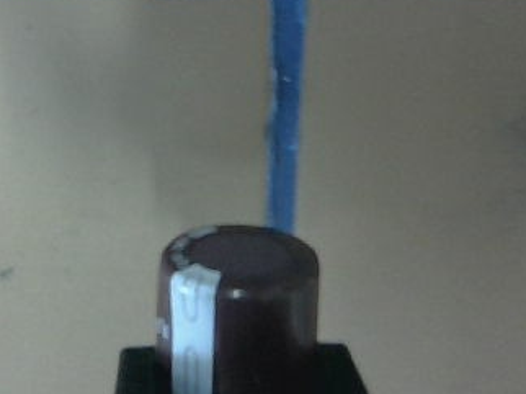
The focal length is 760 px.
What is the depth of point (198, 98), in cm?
20.6
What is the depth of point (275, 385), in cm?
14.0
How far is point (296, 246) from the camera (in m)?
0.15
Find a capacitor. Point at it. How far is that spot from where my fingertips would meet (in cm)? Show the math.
Where the fingertips would meet: at (231, 393), depth ~ 16.0 cm
Capacitor: at (236, 355), depth ~ 13.8 cm
Ahead = object depth - fingertip depth = 13.8 - 16.0 = -2.2 cm
Right of the fingertips ~ -0.1 cm
Down from the fingertips ~ -1.5 cm
Total distance = sqrt(ahead**2 + right**2 + down**2) = sqrt((-2.2)**2 + (-0.1)**2 + (-1.5)**2) = 2.7 cm
